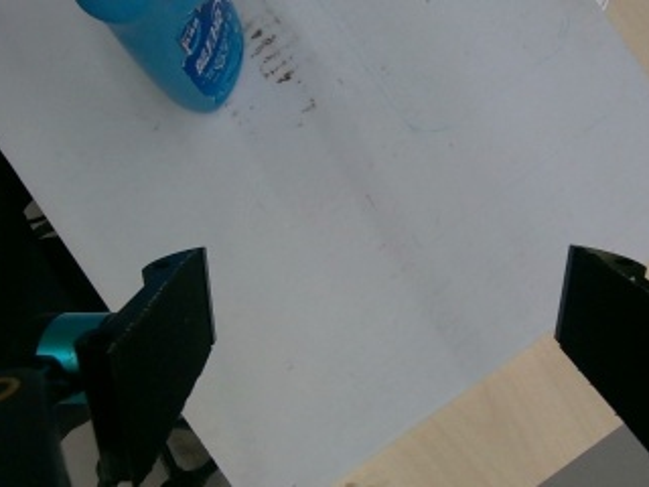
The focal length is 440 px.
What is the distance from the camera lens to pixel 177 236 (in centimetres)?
38.4

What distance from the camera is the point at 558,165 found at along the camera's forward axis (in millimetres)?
379

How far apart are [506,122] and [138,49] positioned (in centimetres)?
29.4

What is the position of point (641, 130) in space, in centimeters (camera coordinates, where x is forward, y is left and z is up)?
(37.9, -28.1, 10.0)

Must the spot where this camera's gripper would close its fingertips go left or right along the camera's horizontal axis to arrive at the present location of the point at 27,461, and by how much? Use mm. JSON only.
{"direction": "left", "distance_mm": 43}

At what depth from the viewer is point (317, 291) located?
0.381m

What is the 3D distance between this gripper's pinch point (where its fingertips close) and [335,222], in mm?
271

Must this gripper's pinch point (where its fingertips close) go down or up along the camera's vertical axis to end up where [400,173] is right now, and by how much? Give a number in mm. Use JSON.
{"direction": "up", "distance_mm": 67}

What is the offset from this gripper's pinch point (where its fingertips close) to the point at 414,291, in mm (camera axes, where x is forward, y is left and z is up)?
(268, -66, -35)

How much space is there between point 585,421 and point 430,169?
26.2 cm

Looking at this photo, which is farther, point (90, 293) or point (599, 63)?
point (90, 293)

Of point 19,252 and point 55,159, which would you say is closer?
point 55,159

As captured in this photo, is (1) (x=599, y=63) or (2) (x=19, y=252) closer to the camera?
(1) (x=599, y=63)

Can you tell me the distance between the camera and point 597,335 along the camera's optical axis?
0.292 ft

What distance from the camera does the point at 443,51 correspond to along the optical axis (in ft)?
1.253

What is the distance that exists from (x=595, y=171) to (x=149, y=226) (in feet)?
1.289

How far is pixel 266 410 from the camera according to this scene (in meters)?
0.382

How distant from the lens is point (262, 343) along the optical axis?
38.2 cm

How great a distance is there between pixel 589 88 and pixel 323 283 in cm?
29.1

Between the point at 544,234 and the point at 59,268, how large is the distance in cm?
46.7

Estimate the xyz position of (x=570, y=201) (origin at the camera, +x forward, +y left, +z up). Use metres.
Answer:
(0.379, -0.217, 0.037)

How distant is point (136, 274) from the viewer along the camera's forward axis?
0.384 m

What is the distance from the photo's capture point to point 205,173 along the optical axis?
38.4 centimetres

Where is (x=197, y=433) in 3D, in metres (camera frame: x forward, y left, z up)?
(0.383, 0.109, -0.164)

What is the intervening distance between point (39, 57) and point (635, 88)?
525 mm
